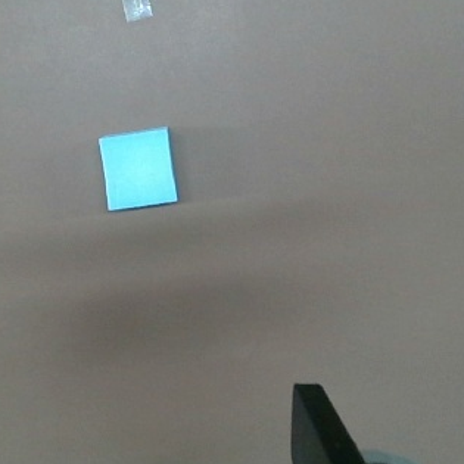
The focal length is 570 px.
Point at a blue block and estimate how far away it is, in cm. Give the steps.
Location: (136, 158)
Edges: (133, 133), (143, 206)
Size in pixels = √((143 - 133)² + (206 - 133)²) = 74 px
Real size ≈ 6.3 cm
Depth = focal length · real size / size in pixels = 570 · 6.3 / 74 = 48.5 cm
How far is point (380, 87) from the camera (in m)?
0.523
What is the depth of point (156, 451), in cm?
57.7
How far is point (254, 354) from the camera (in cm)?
56.1
